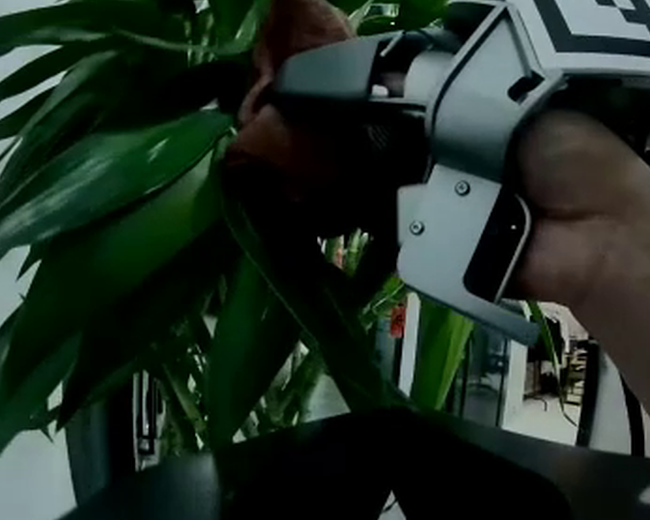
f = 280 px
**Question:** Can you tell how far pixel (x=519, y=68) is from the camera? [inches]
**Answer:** 3.2

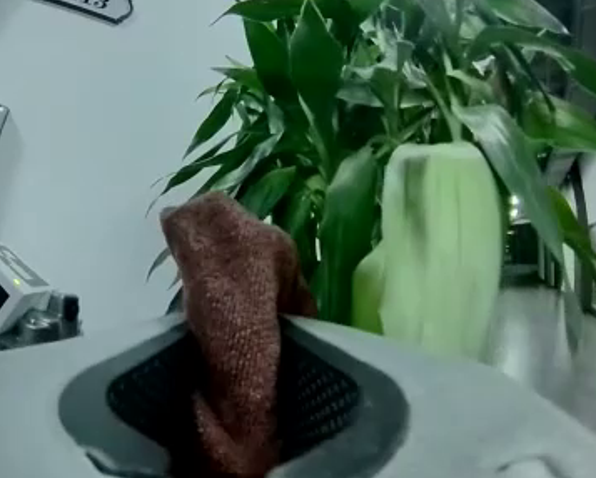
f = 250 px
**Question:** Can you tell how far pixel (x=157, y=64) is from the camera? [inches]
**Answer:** 16.8

